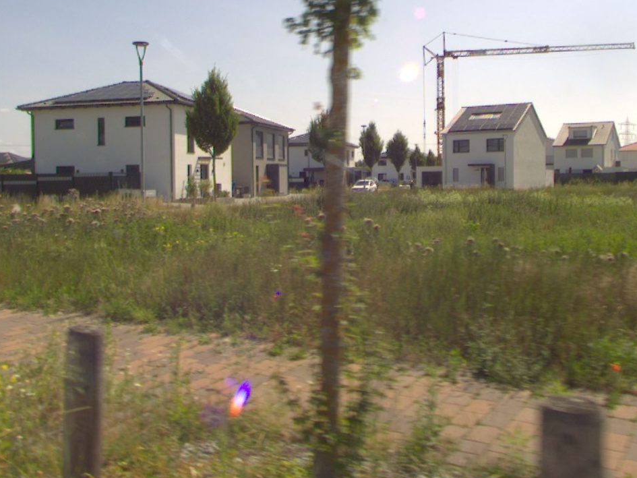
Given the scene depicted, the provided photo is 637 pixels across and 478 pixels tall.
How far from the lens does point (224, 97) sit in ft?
88.4

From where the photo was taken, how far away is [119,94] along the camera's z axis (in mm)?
43112

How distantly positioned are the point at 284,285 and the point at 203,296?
3.02 ft

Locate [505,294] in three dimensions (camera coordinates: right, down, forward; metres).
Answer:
(1.50, 0.42, 5.34)

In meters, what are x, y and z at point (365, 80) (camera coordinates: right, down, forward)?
(0.18, -0.60, 2.56)

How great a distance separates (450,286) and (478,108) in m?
70.6

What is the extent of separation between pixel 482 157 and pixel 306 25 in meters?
67.8

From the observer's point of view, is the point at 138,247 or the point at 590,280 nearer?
the point at 590,280

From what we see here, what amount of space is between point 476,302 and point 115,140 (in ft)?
132

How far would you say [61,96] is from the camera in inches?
1761

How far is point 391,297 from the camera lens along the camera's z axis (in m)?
5.77

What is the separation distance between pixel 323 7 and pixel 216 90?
2538 centimetres

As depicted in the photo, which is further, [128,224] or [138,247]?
[128,224]

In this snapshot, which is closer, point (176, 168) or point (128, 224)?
point (128, 224)

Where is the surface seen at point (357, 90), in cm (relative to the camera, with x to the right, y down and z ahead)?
(16, -57, 261)

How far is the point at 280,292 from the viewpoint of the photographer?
258 inches

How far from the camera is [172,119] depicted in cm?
4143

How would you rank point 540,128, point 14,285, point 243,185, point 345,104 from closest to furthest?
point 345,104, point 14,285, point 243,185, point 540,128

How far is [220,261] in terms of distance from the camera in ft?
24.4

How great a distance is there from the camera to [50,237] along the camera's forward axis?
33.3ft

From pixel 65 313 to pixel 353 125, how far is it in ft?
18.8

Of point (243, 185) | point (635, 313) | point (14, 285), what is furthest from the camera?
point (243, 185)

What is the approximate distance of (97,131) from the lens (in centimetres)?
4296
